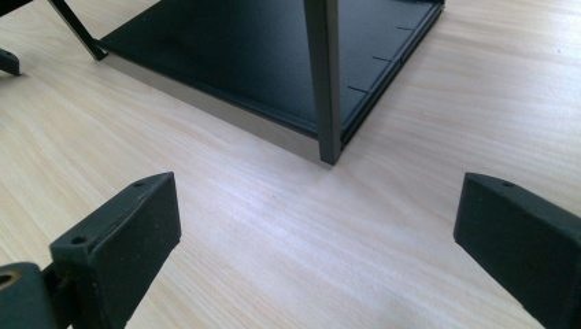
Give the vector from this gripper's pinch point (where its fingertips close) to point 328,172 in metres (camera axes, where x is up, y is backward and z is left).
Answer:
(0.002, -0.075, -0.015)

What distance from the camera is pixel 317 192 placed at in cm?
18.0

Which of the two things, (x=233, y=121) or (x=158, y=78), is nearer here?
(x=233, y=121)

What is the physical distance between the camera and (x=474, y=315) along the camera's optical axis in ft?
0.431

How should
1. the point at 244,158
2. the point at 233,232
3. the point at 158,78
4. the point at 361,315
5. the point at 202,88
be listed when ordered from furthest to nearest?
1. the point at 158,78
2. the point at 202,88
3. the point at 244,158
4. the point at 233,232
5. the point at 361,315

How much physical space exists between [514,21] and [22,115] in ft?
1.453

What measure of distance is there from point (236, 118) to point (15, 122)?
8.44 inches

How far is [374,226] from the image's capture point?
162 mm

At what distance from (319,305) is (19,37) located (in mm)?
481

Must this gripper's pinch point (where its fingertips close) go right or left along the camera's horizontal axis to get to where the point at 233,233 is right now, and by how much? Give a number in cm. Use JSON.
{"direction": "left", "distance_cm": 4.1}

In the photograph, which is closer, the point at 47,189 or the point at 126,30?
the point at 47,189

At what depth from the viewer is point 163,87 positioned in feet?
0.873

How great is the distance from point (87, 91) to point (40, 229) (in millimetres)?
147

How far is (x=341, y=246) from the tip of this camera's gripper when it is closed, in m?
0.062

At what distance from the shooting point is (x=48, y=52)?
1.114 ft

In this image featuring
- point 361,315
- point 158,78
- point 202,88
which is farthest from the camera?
point 158,78

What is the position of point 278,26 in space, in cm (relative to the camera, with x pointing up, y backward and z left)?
(12.6, -27.2, 1.0)

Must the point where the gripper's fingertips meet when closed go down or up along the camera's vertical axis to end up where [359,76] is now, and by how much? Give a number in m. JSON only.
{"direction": "up", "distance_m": 0.070}

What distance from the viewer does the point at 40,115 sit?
270mm

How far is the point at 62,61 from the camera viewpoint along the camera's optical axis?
1.061 feet

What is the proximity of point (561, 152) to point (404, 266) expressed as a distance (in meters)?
0.116

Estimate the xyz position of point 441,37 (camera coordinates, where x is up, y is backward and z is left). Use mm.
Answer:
(107, -249, -128)

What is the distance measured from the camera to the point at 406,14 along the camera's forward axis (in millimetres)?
252

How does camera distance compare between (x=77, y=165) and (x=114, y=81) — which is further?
(x=114, y=81)

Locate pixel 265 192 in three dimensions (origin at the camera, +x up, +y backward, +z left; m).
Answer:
(-0.018, -0.185, 0.015)

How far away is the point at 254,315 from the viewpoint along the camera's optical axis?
144 mm

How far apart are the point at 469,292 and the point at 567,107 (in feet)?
0.466
